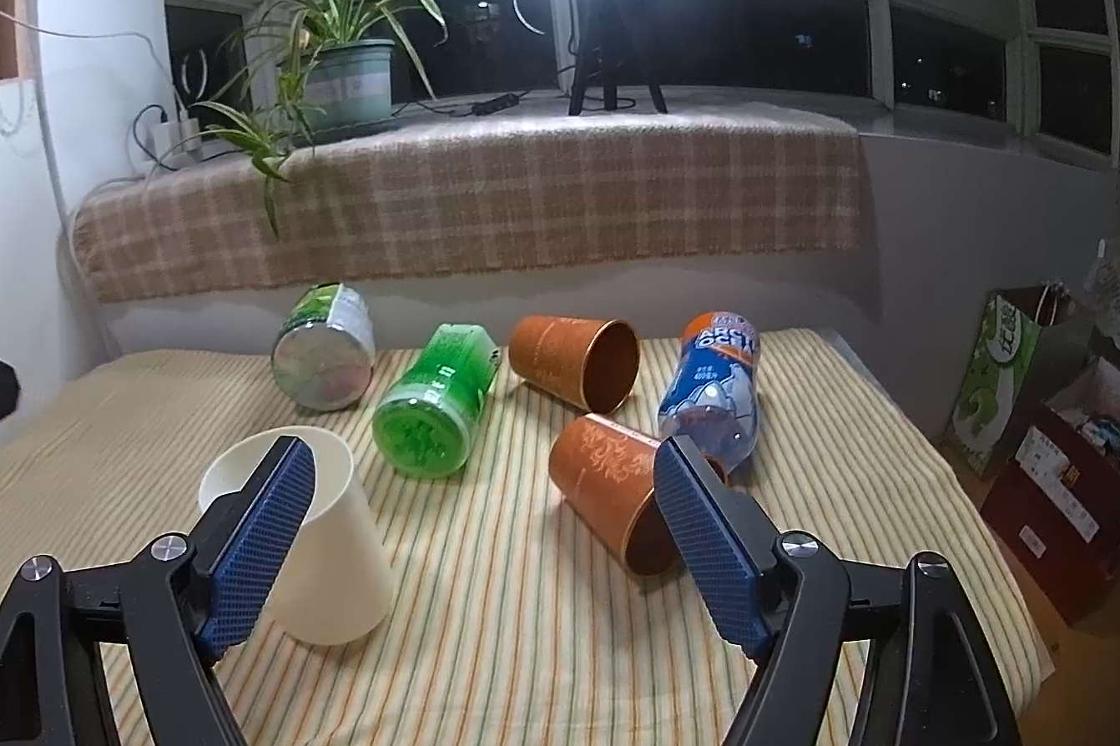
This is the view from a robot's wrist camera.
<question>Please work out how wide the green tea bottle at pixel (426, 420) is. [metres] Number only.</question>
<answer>0.060</answer>
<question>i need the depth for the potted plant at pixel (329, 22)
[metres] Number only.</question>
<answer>0.542</answer>
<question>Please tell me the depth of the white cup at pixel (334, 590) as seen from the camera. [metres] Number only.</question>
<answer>0.195</answer>
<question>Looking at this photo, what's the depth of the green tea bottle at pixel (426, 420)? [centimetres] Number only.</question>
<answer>30.9</answer>
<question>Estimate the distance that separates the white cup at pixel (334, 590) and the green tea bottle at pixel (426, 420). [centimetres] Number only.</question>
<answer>13.0</answer>
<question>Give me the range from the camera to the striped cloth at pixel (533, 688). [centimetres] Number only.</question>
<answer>18.6</answer>
